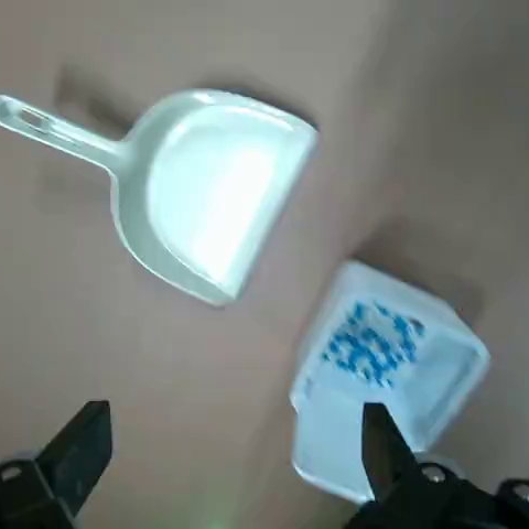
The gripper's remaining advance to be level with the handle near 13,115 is 30.0 cm.
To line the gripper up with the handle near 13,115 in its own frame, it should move 25.3 cm to the left and 17.4 cm up.
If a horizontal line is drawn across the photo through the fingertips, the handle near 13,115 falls above it.
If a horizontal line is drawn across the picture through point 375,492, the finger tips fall above it.
